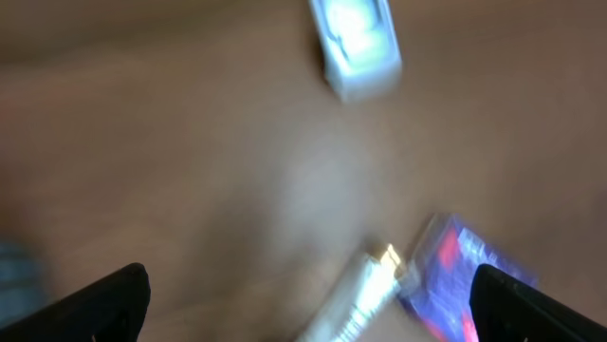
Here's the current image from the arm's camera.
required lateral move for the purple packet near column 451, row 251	right
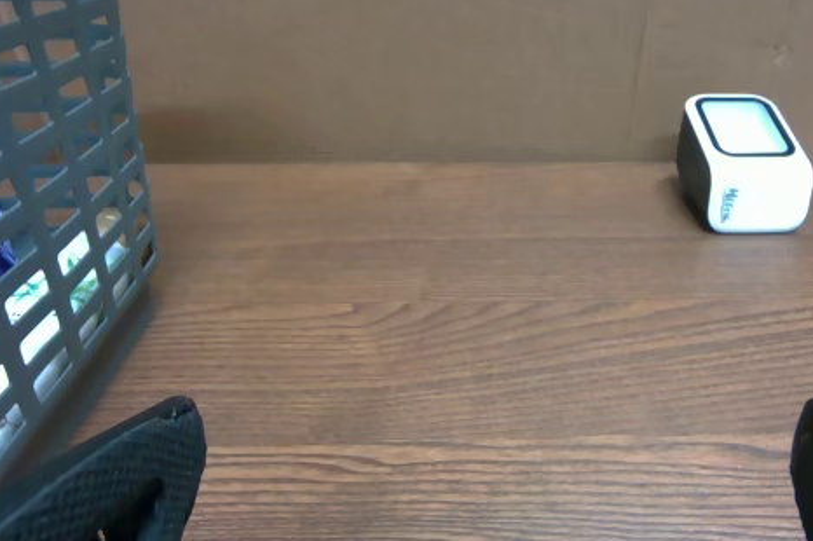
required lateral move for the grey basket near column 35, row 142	left
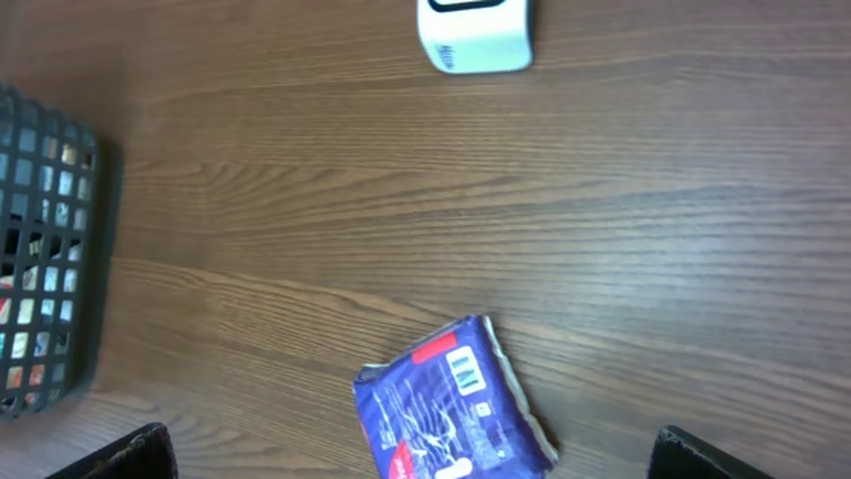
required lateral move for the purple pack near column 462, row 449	right
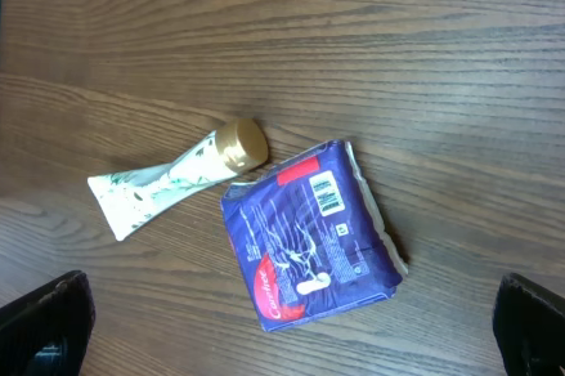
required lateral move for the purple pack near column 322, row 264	right
